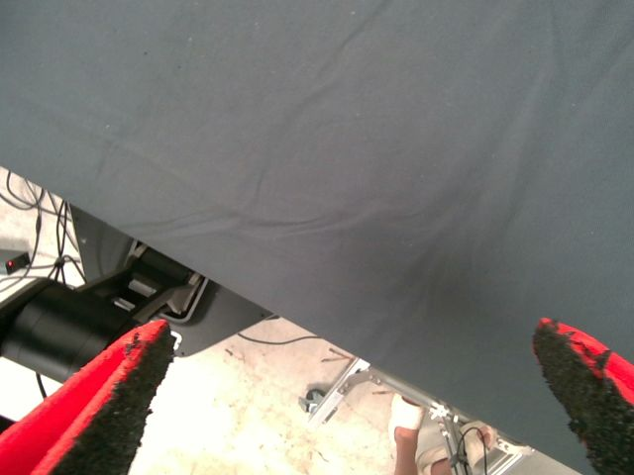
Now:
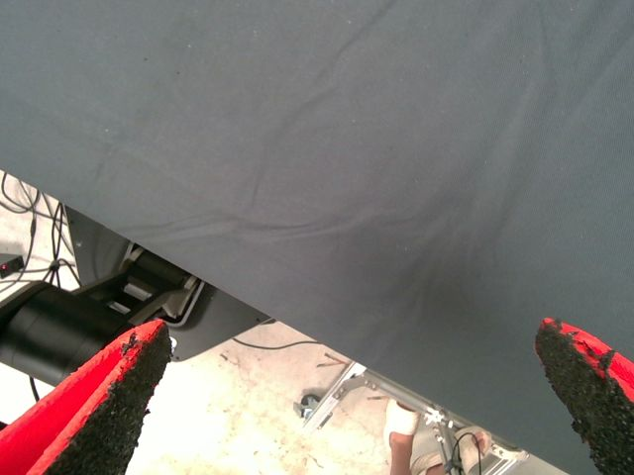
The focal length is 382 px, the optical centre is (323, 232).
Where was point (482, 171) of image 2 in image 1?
[490, 165]
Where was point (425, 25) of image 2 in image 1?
[431, 15]
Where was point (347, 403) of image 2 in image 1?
[352, 397]
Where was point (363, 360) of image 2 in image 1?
[368, 358]
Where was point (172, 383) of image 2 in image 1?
[179, 378]
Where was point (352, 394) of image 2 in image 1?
[357, 389]
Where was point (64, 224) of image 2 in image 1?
[69, 220]
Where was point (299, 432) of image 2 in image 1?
[304, 427]
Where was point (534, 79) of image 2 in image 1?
[543, 70]
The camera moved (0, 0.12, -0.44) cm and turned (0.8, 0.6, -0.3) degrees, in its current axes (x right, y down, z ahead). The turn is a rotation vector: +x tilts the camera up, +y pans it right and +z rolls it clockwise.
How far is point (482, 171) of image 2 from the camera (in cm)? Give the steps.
In image 1: (490, 165)
Lens distortion: small
Without the rotation = (490, 165) rotated by (-0.8, -0.6, 0.3) degrees = (485, 172)
Shift in x = 485 - 482 = 3 px, too small to triangulate
Depth ~ 29.1 cm
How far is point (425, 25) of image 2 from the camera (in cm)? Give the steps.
In image 1: (431, 15)
Lens distortion: small
Without the rotation = (431, 15) rotated by (-0.8, -0.6, 0.3) degrees = (427, 23)
Shift in x = 427 - 425 = 2 px, too small to triangulate
Depth ~ 26.0 cm
